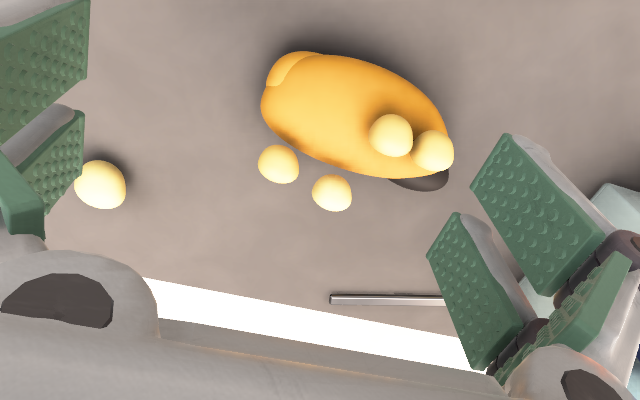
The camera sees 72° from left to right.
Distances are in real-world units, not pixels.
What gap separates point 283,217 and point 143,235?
107 mm

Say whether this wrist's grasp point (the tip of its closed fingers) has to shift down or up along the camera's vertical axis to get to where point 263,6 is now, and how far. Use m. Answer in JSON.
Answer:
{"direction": "up", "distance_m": 0.091}

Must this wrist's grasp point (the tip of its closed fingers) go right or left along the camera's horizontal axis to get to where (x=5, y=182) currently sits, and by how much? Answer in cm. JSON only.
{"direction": "left", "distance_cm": 2.6}

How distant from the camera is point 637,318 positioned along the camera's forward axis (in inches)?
3.06

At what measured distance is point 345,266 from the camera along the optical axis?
36.0 cm

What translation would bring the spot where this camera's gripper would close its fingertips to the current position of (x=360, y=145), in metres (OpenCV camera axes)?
(0.031, -0.016, 0.116)

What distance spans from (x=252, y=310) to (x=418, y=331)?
0.544 feet

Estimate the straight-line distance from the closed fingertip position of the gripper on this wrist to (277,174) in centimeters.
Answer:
11.5

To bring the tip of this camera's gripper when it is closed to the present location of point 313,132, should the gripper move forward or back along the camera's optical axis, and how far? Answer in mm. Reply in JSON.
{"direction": "forward", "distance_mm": 113}

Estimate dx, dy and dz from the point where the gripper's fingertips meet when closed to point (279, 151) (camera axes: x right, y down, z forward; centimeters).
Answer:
(-1.4, -1.3, 11.4)

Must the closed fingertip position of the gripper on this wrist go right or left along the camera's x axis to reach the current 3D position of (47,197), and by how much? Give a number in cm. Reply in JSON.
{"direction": "left", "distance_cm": 5.8}

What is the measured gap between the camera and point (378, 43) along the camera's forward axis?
0.254 meters

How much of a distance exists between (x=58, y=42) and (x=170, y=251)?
0.879 feet

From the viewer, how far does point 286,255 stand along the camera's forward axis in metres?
0.349

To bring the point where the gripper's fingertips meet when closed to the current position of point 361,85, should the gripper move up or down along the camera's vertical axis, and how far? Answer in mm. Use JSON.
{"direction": "up", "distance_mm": 46}

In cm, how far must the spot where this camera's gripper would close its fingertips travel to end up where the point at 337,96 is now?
11.3

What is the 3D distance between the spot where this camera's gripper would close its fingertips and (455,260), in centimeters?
6.0

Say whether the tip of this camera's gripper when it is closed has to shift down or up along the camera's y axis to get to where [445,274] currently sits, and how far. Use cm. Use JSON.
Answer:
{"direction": "down", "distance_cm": 3.8}

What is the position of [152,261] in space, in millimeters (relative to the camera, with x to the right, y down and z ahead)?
(-132, 49, 346)

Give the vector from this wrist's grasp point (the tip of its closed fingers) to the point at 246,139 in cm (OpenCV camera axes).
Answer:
(-4.0, -2.5, 15.9)
